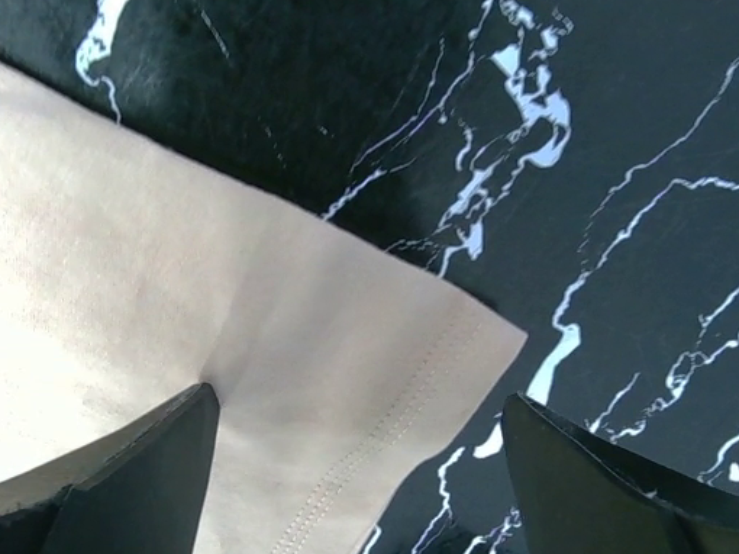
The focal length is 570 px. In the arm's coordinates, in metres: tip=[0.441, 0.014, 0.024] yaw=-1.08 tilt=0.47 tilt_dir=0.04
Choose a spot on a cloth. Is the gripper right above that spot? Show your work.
Cloth: pixel (83, 271)
Spot straight below the gripper: (344, 382)
Offset right in the picture ≈ -0.061 m
Offset up in the picture ≈ 0.038 m
Picture right, in the arm's axes = (cos(yaw), sin(yaw)) = (cos(-1.08), sin(-1.08)) = (0.471, -0.882)
Picture up, in the arm's axes = (-sin(yaw), cos(yaw)) = (0.882, 0.471)
Move = offset right × picture right + offset up × picture up = -0.061 × (0.471, -0.882) + 0.038 × (0.882, 0.471) = (0.005, 0.072) m
Goal = tip + move = (0.441, 0.014) + (0.005, 0.072) = (0.446, 0.086) m
Distance to move = √(0.005² + 0.072²) = 0.072 m
Lined up (within 0.02 m)? 0.072 ≥ 0.02, so no
